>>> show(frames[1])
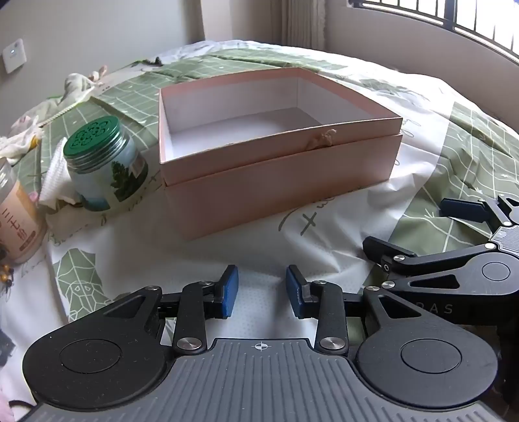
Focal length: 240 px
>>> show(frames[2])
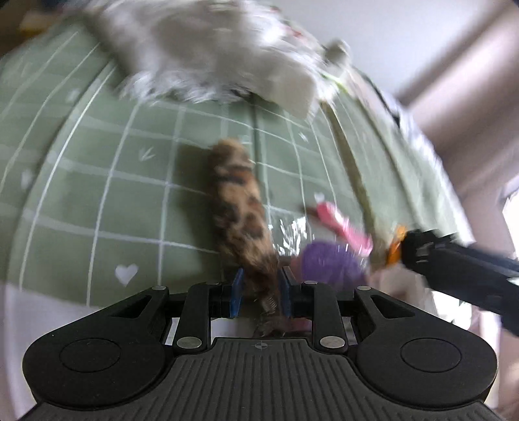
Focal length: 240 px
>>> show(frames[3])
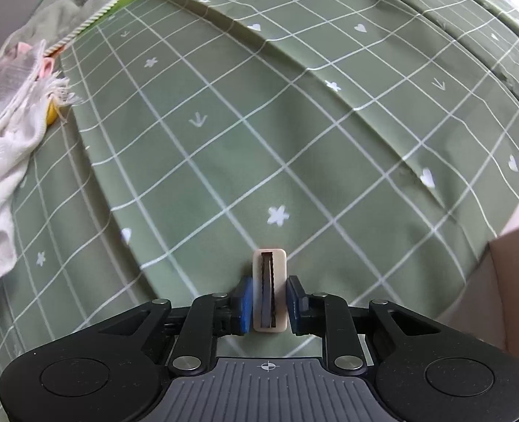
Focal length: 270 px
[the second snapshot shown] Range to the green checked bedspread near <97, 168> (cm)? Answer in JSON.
{"result_cm": 15.7}
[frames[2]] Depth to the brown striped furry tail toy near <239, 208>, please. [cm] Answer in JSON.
{"result_cm": 18.4}
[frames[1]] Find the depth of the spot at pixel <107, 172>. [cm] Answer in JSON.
{"result_cm": 18.6}
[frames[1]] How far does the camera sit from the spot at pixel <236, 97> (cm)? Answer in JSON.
{"result_cm": 30.5}
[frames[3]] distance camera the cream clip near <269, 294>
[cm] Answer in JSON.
{"result_cm": 14.0}
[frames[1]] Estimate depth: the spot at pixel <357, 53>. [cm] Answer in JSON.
{"result_cm": 129.9}
